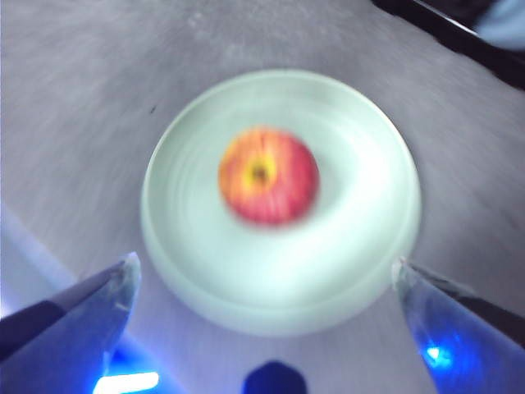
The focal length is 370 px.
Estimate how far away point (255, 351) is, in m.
0.265
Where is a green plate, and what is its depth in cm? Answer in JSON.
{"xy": [298, 278], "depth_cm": 27.2}
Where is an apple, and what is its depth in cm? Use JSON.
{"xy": [268, 172], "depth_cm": 23.0}
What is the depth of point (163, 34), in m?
0.354
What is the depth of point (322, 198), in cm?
29.1
